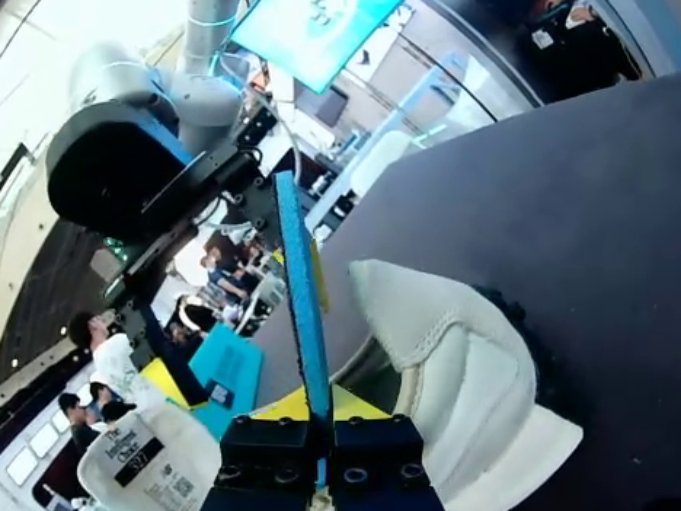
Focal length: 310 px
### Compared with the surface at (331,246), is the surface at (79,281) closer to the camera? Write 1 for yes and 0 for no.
0

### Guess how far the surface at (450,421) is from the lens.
About 0.08 metres.

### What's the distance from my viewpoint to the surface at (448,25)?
About 1.33 metres.

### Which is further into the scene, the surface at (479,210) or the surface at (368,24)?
The surface at (368,24), I'd say.

